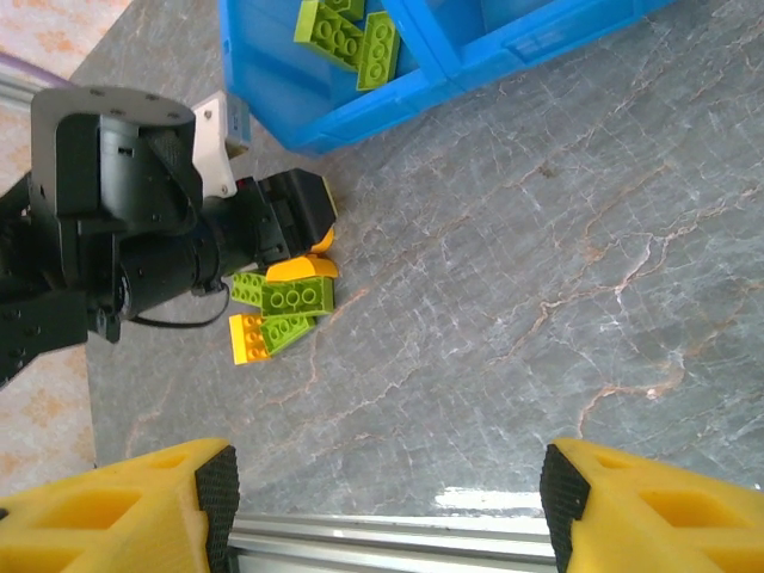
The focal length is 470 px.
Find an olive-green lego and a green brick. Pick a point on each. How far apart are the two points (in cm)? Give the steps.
Olive-green lego: at (308, 297), depth ≈ 42.6 cm
Green brick: at (380, 48), depth ≈ 38.7 cm
Gap across the image ≈ 21.9 cm
Depth gap = 42.6 - 38.7 = 3.9 cm
Straight-line distance = √(gap across the image² + depth gap²) = √(21.9² + 3.9²) = 22.2 cm
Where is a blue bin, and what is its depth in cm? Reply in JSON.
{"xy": [462, 44], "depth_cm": 30.1}
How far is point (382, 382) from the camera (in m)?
0.398
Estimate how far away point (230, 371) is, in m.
0.517
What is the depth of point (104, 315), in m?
0.261
